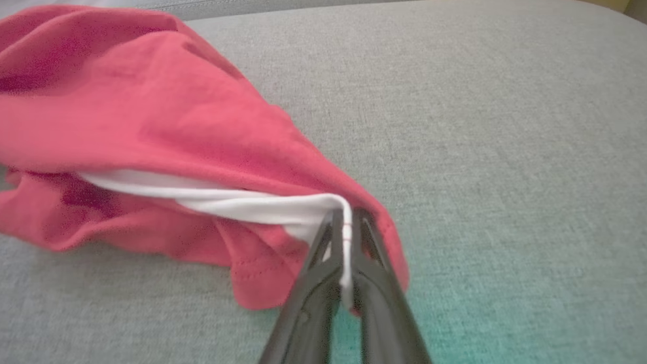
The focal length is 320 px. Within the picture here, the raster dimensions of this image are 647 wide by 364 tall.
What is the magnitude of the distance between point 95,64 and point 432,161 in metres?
0.178

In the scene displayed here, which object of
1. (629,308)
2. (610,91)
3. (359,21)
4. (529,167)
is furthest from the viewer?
(359,21)

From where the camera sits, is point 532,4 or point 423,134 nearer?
point 423,134

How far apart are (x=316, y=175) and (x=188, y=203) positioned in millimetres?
49

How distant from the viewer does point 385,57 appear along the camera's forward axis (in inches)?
9.45

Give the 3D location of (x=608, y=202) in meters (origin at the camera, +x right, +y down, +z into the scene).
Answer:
(0.134, 0.010, 0.141)

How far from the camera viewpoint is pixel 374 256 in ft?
0.287

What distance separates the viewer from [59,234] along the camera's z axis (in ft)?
0.423

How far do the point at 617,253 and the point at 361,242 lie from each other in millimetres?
118

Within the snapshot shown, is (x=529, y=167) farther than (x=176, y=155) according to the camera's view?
Yes

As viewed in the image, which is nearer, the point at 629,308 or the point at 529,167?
the point at 629,308

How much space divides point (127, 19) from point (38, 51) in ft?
0.156

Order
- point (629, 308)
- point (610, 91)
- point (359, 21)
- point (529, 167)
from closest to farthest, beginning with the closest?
point (629, 308) < point (529, 167) < point (610, 91) < point (359, 21)

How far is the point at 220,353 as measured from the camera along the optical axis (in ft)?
0.382

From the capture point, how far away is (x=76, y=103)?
0.161 metres

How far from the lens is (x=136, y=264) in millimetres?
138

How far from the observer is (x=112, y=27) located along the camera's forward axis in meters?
0.171

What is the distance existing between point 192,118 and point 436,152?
0.118 metres

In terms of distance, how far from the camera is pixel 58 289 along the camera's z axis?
0.134 metres

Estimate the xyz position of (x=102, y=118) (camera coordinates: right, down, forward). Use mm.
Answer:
(-99, -28, 149)

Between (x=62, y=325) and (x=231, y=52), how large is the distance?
21.0cm

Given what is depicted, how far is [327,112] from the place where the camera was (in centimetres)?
19.6

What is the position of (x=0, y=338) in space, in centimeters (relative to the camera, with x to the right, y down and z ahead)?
(-12.6, 6.1, 12.5)
